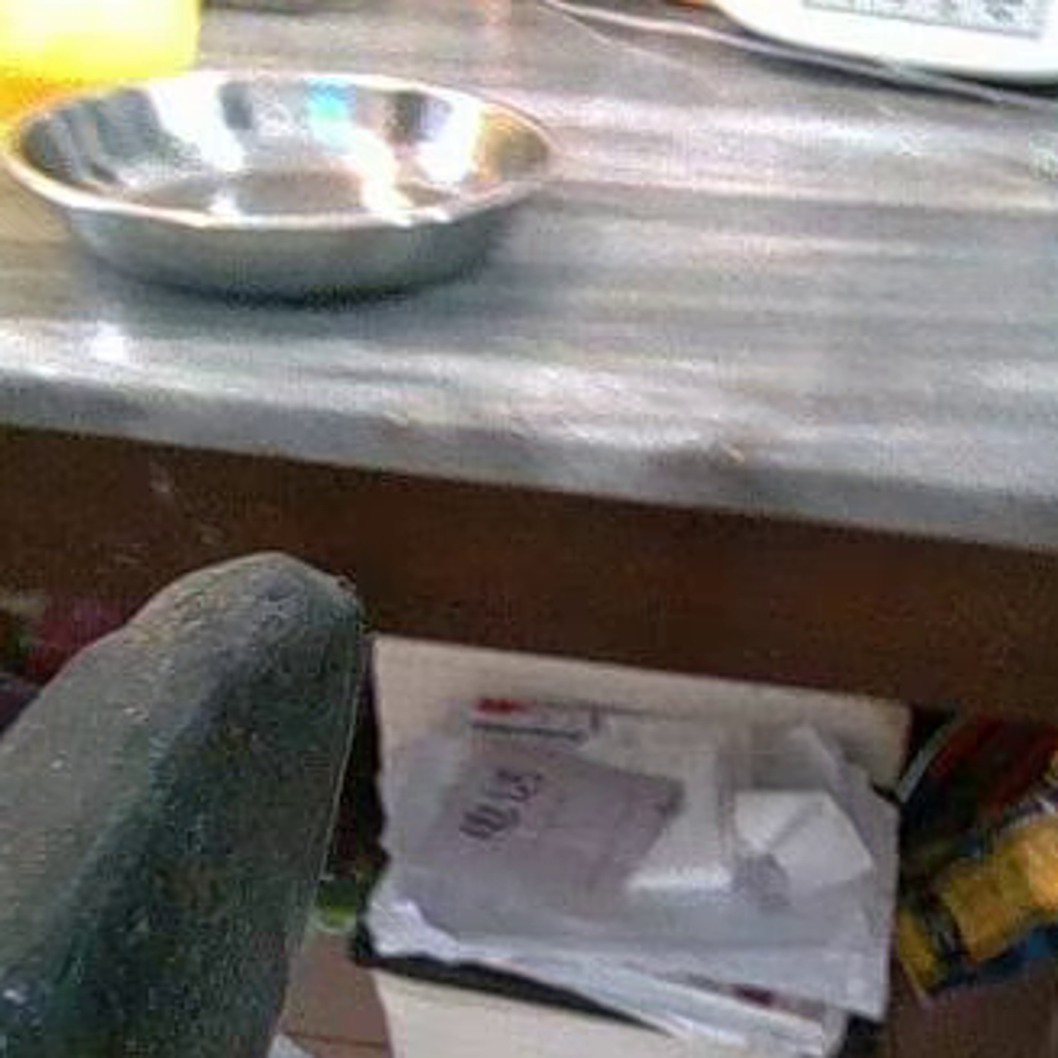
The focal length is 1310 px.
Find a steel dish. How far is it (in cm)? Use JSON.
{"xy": [218, 182], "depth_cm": 41.2}
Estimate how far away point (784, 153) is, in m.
0.53
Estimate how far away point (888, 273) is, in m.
0.42
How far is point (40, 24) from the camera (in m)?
0.41
